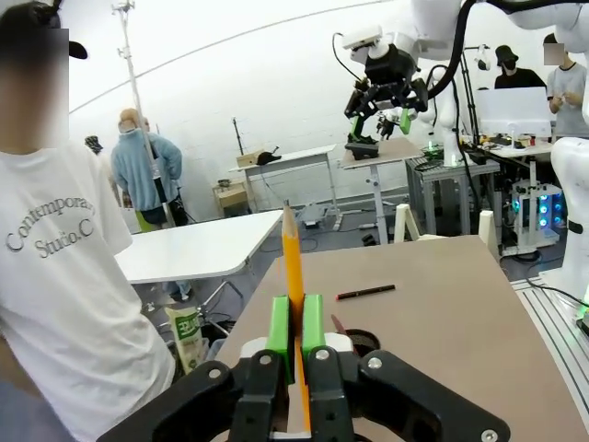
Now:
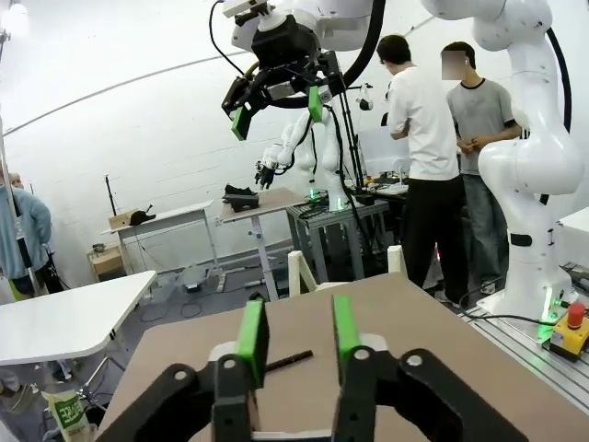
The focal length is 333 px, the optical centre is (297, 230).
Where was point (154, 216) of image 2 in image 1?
[279, 157]
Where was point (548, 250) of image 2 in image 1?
out of view
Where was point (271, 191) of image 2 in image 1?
[392, 141]
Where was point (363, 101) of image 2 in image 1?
[480, 62]
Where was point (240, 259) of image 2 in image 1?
[358, 201]
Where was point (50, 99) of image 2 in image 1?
[173, 48]
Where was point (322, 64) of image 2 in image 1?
[413, 88]
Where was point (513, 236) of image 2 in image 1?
[570, 222]
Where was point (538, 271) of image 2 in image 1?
[586, 257]
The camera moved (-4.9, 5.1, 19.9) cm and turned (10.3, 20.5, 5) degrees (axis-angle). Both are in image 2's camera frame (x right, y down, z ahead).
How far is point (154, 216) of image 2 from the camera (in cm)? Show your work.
In image 1: (279, 157)
Lens distortion: too large to triangulate
Depth by eye ≈ 317.8 cm
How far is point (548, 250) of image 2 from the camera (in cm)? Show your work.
In image 1: out of view, so can't triangulate
Depth by eye ≈ 54.3 cm
